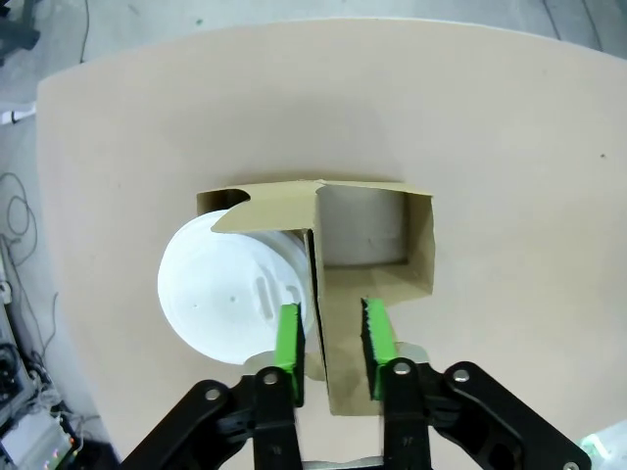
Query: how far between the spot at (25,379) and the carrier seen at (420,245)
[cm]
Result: around 200.9 cm
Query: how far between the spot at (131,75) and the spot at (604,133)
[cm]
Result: around 55.6 cm
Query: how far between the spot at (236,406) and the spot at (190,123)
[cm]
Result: around 30.4 cm
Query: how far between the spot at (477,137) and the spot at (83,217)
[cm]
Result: around 44.2 cm
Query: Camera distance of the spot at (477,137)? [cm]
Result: around 32.7 cm
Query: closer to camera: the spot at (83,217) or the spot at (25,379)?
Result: the spot at (83,217)
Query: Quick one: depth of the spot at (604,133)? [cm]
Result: around 31.7 cm
